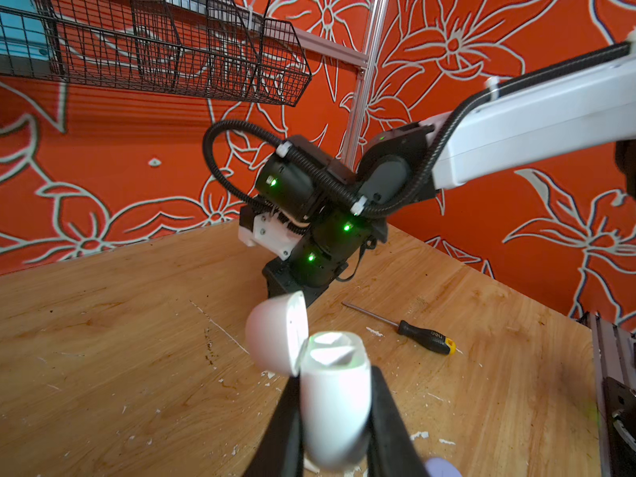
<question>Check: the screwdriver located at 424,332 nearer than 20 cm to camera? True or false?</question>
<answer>false</answer>
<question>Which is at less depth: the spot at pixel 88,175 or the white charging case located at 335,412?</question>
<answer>When the spot at pixel 88,175 and the white charging case located at 335,412 are compared by distance to the camera, the closer is the white charging case located at 335,412.</answer>
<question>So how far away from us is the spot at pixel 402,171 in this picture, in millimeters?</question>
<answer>From where the picture was taken, the spot at pixel 402,171 is about 220 mm away.</answer>
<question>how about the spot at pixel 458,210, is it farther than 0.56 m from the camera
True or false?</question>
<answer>true</answer>
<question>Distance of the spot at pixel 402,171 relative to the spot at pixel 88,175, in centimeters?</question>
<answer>The spot at pixel 88,175 and the spot at pixel 402,171 are 51.5 cm apart.</answer>
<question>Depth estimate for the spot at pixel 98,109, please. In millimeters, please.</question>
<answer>The range from the camera to the spot at pixel 98,109 is 436 mm.</answer>
